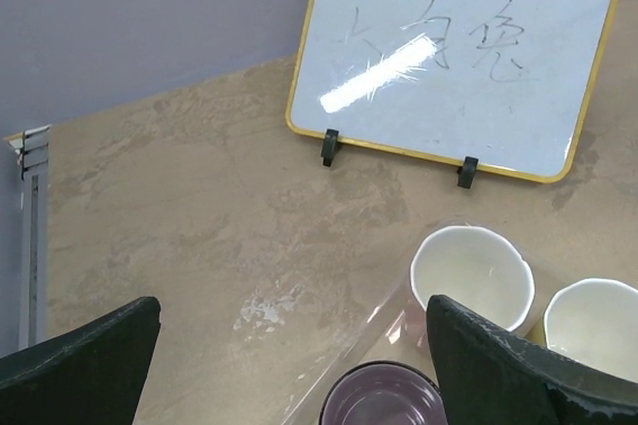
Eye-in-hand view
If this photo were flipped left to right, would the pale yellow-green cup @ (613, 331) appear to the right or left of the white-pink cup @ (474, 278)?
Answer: left
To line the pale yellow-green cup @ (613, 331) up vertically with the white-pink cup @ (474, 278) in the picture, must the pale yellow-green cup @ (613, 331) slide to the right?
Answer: no
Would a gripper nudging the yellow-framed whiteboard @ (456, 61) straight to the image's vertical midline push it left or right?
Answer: left
